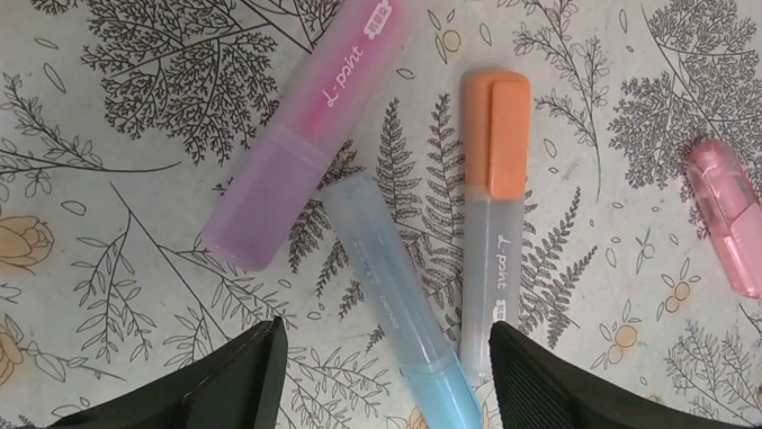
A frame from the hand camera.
Which is horizontally closer to the right edge of the image, the pink highlighter @ 334,85 or the orange highlighter @ 496,90?
the orange highlighter
If you numbered the orange highlighter @ 496,90 and the pink highlighter @ 334,85 from right to left, which would get number 1: the orange highlighter @ 496,90 or the pink highlighter @ 334,85?
the orange highlighter
